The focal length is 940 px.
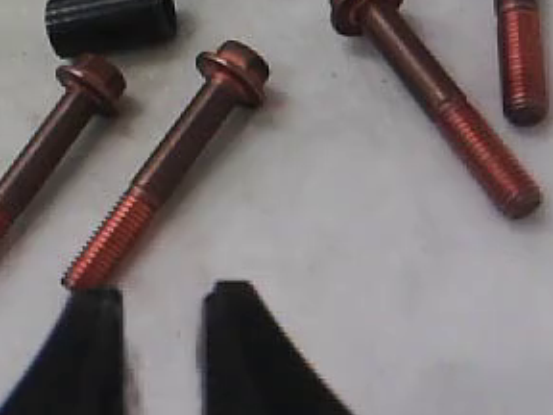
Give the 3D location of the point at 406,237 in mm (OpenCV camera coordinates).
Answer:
(26, 6, 201)

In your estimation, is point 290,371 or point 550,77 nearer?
point 290,371

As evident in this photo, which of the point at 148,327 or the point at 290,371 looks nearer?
the point at 290,371

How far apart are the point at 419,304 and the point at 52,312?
3.10 inches

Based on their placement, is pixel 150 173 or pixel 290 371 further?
pixel 150 173

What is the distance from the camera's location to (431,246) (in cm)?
19.8

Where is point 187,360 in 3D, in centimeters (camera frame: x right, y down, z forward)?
(-1.8, 3.1, 19.7)

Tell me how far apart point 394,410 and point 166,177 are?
0.067 m

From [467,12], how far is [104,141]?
91 mm

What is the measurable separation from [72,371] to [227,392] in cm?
1.7

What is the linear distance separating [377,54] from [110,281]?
0.266 feet

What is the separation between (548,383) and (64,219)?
0.354 ft

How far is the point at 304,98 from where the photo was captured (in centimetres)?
22.1

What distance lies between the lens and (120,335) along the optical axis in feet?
0.374

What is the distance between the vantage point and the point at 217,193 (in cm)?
21.4

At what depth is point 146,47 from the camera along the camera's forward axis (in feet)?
0.782

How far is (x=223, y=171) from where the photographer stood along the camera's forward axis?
8.54 inches

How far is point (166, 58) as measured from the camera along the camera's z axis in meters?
0.236

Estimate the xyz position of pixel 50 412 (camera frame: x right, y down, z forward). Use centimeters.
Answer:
(-2.2, 2.0, 9.3)

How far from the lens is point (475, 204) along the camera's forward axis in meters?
0.201

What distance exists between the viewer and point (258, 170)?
8.43 inches
